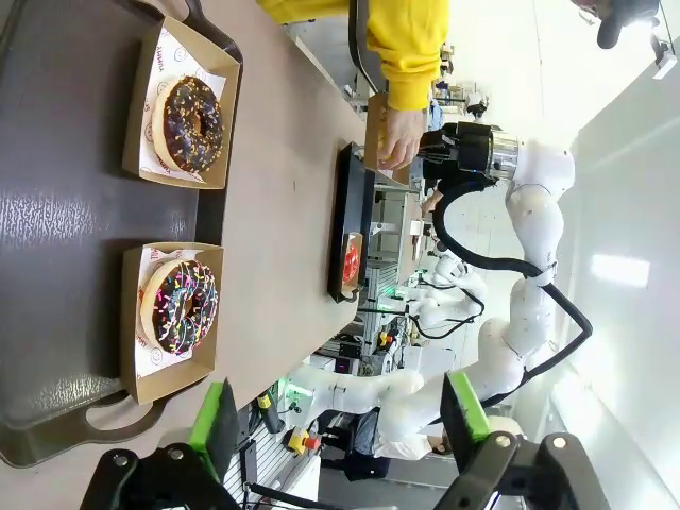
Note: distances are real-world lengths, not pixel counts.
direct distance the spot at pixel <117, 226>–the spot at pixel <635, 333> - 3.14 m
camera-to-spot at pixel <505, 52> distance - 4.00 m
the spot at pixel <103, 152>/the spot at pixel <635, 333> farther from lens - the spot at pixel <635, 333>
